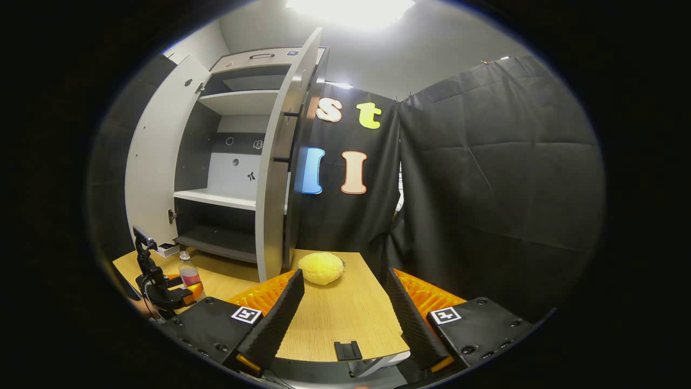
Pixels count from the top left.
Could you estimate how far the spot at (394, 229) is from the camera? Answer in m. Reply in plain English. The camera sees the spot at (394, 229) at a depth of 1.114 m.
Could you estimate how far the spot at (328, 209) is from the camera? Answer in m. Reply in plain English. The camera sees the spot at (328, 209) at a depth of 1.029 m.
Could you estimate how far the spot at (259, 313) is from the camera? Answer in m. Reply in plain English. The camera sees the spot at (259, 313) at a depth of 0.064 m.
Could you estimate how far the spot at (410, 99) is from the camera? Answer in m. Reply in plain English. The camera sees the spot at (410, 99) at a depth of 0.977 m.
